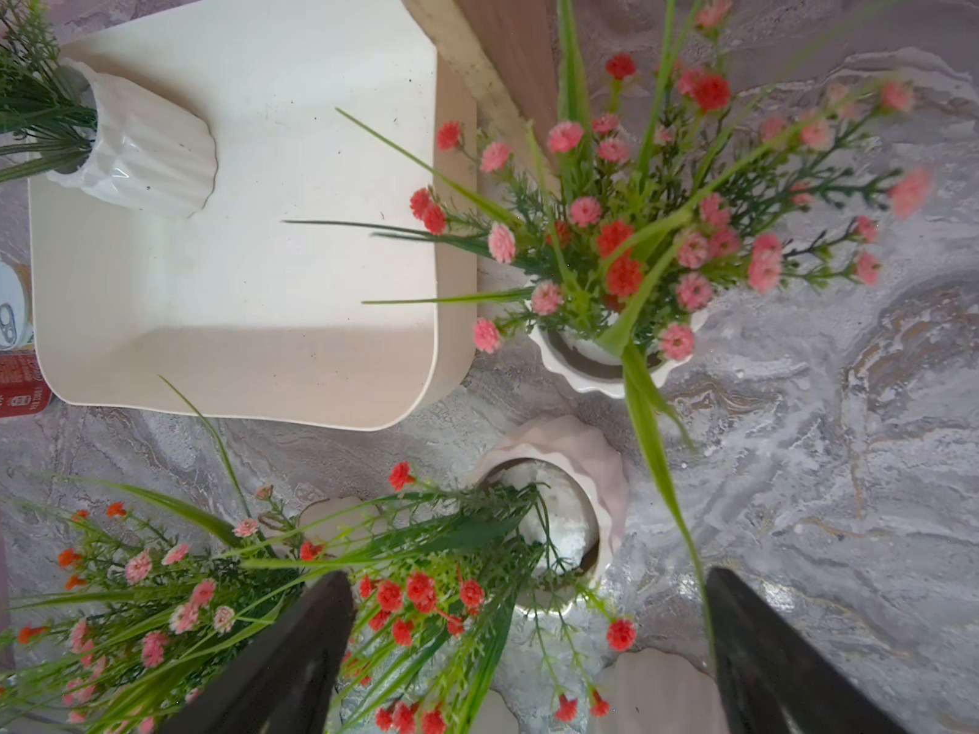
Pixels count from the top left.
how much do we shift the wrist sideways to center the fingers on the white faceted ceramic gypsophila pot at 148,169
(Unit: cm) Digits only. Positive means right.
-29.2
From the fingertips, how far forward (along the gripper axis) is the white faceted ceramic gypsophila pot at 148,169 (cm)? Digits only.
28.1
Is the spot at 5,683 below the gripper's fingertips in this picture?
yes
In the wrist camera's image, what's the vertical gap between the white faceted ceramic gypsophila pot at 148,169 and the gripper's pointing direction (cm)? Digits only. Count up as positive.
6.9
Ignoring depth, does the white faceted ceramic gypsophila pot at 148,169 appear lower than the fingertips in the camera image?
no
